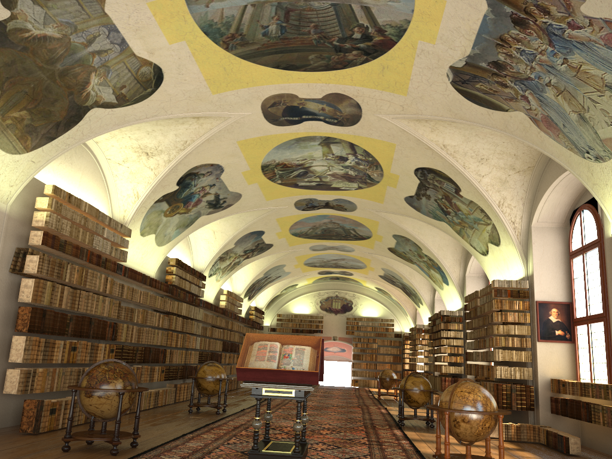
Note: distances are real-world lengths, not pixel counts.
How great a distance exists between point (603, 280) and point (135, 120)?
10.7 meters

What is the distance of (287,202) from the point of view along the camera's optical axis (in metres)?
19.9

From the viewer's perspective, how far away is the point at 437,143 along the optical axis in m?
12.9

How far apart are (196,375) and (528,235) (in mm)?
9830

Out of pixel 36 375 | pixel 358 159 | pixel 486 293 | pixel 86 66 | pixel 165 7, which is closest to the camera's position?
pixel 165 7

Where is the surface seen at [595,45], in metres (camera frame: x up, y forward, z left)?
(2.68, 7.32, -4.00)

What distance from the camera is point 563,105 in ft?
28.7

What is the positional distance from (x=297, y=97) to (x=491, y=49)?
4780mm

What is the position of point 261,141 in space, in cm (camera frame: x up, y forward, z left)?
(268, 1448, 122)

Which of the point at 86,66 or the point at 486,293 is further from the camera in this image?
the point at 486,293

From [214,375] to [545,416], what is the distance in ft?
28.2

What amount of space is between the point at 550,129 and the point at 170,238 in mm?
12208

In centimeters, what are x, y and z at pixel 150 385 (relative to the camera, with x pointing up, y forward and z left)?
(-496, 1802, 528)

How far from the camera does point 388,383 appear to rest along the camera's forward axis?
24982 mm

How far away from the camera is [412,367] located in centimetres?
2999

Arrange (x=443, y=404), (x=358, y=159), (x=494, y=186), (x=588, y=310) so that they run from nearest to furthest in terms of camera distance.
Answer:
1. (x=443, y=404)
2. (x=588, y=310)
3. (x=494, y=186)
4. (x=358, y=159)

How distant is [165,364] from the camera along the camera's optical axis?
765 inches

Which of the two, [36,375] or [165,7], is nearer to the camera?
[165,7]

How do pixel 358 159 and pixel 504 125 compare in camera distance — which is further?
pixel 358 159

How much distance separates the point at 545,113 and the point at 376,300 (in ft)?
99.9

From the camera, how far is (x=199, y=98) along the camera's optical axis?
38.4 feet

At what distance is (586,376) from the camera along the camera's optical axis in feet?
40.0

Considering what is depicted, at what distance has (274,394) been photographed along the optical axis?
810cm
